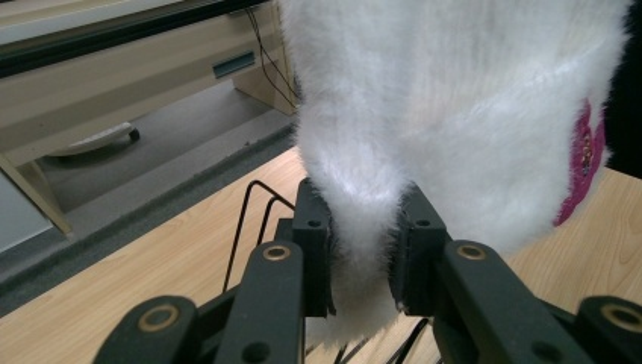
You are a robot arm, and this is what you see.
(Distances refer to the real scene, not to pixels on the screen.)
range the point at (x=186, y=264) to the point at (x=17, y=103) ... 104 cm
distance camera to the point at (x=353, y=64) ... 9 cm
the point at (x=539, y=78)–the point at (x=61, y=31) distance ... 127 cm
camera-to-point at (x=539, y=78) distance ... 13 cm
